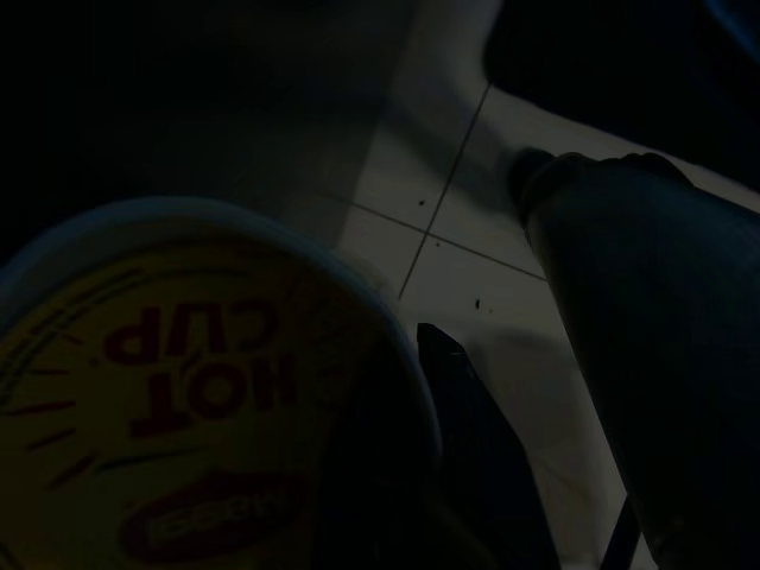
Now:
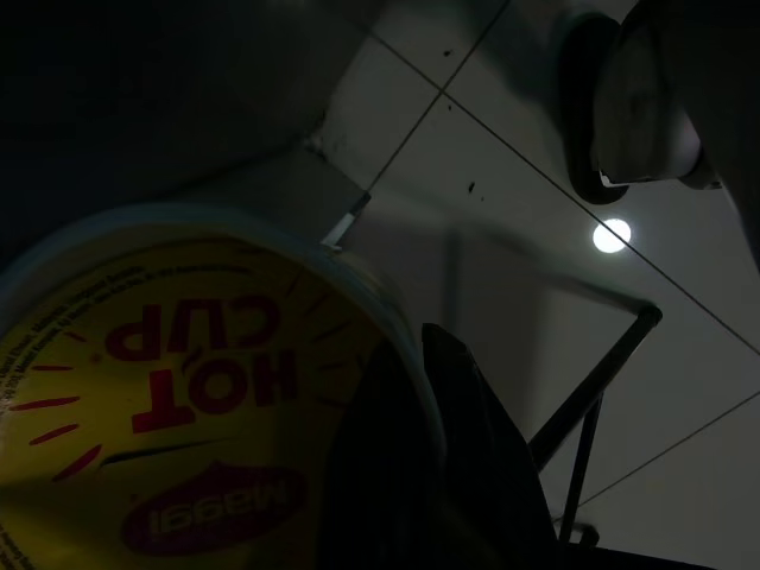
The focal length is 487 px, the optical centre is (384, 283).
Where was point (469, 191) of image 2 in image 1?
[477, 307]
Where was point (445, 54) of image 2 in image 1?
[420, 203]
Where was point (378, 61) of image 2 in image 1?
[365, 223]
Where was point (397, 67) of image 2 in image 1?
[382, 224]
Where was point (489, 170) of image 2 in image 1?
[488, 285]
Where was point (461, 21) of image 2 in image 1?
[426, 176]
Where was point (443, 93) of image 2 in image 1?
[428, 234]
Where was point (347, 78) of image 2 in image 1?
[343, 244]
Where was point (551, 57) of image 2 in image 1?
[512, 183]
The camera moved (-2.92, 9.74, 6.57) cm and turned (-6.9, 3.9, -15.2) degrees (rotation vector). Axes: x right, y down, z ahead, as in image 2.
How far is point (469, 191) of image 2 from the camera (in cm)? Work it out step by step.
Same point in image 1: (477, 307)
Lens distortion: small
Without the rotation = (477, 307) rotated by (6.9, -3.9, 15.2) degrees = (442, 268)
Shift in y = 268 - 191 = 77 px
Pixels from centre = 268 - 283 = -15 px
Depth = (focal length * move down - pixels from centre * move ahead) / shift = (487 * 9.74 - (-15) * 6.57) / 77 = (4743.38 - (-98.55)) / 77 = 4841.93 / 77 = 62.9 cm
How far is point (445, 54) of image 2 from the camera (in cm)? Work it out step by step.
Same point in image 1: (420, 203)
Lens distortion: small
Without the rotation = (420, 203) rotated by (6.9, -3.9, 15.2) degrees = (416, 151)
Shift in y = 151 - 54 = 97 px
Pixels from centre = 151 - 283 = -132 px
Depth = (focal length * move down - pixels from centre * move ahead) / shift = (487 * 9.74 - (-132) * 6.57) / 97 = (4743.38 - (-867.24)) / 97 = 5610.62 / 97 = 57.8 cm
